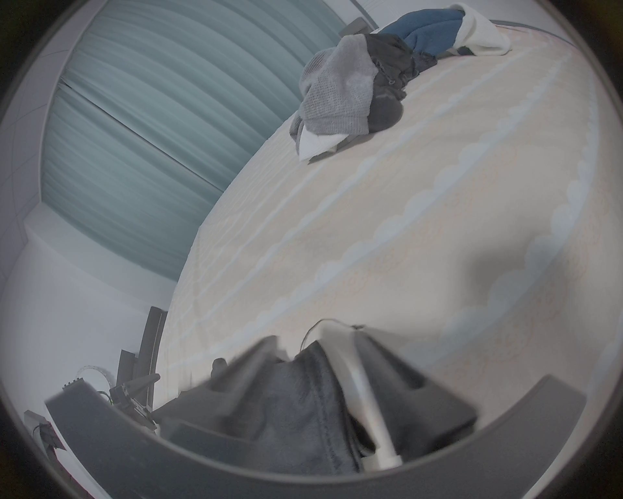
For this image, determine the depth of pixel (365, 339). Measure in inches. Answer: 2.9 inches
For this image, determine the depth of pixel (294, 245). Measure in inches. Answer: 7.0 inches
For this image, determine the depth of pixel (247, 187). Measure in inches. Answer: 21.0 inches
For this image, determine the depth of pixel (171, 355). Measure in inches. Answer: 15.2 inches
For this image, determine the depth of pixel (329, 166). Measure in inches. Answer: 8.1 inches
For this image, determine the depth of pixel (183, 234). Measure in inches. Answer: 60.8 inches
